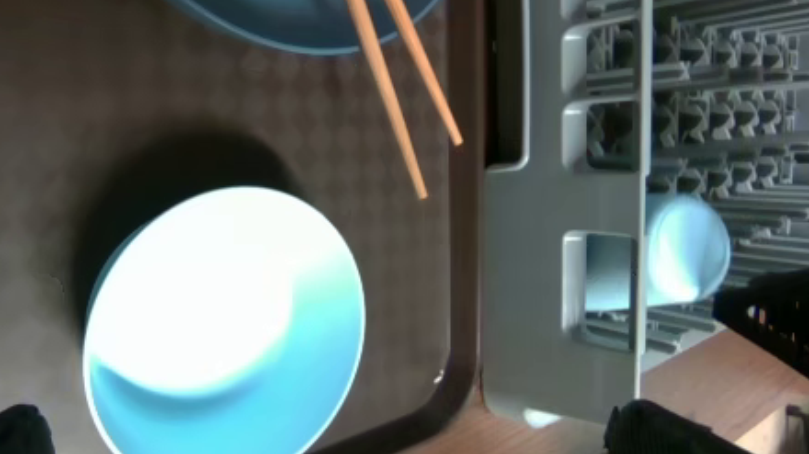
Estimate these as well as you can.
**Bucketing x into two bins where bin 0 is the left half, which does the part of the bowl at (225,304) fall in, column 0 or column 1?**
Column 0.

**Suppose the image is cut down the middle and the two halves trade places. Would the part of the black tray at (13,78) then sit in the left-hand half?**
No.

